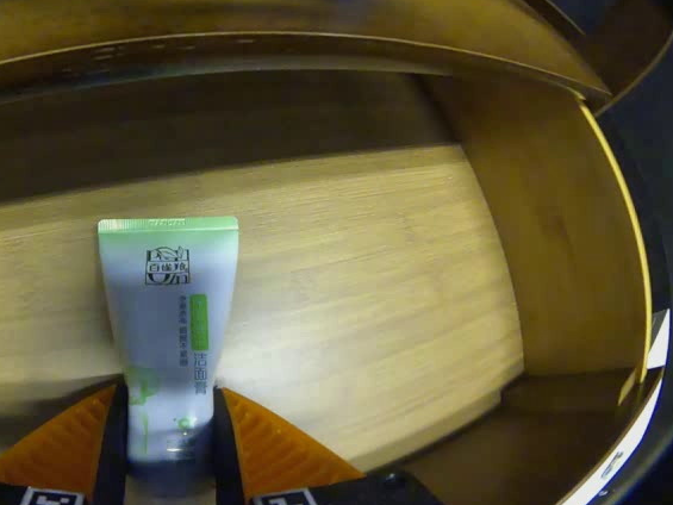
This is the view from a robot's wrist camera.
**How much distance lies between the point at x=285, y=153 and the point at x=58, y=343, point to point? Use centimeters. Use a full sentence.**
The real-world distance between the point at x=285, y=153 and the point at x=58, y=343 is approximately 14 cm.

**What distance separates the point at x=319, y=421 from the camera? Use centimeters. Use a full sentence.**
The z-distance from the camera to the point at x=319, y=421 is 16 cm.

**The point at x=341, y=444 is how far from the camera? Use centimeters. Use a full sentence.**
Looking through the camera, the point at x=341, y=444 is about 17 cm away.

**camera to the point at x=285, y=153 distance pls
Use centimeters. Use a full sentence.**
Looking through the camera, the point at x=285, y=153 is about 18 cm away.

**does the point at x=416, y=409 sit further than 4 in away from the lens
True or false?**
true

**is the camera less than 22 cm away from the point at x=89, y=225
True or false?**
true

